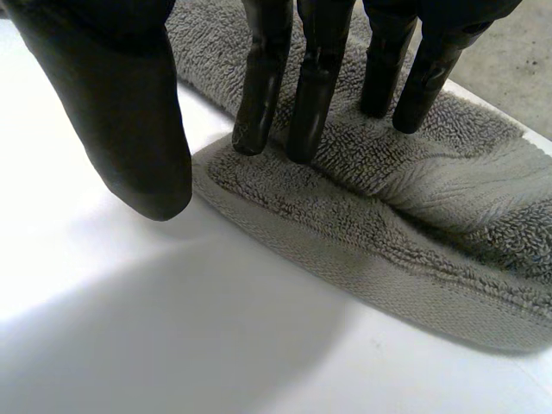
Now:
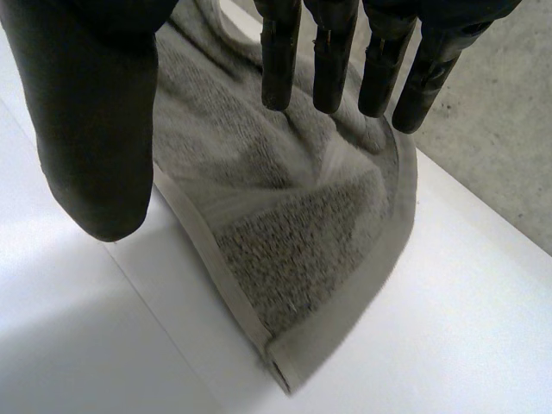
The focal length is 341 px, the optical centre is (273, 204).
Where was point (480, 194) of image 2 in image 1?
out of view
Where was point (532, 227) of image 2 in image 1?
out of view
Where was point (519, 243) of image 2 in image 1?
out of view
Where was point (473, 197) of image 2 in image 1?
out of view
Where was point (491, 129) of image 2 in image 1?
out of view
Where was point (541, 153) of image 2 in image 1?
out of view
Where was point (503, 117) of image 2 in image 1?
out of view
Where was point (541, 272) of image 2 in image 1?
out of view
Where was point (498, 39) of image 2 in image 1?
out of view
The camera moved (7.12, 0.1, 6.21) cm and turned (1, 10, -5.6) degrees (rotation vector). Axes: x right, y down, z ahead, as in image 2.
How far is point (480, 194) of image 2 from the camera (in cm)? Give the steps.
Same point in image 1: out of view, so can't triangulate
Depth ≈ 51.5 cm
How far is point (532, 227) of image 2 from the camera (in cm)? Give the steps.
Same point in image 1: out of view, so can't triangulate
Depth ≈ 49.0 cm
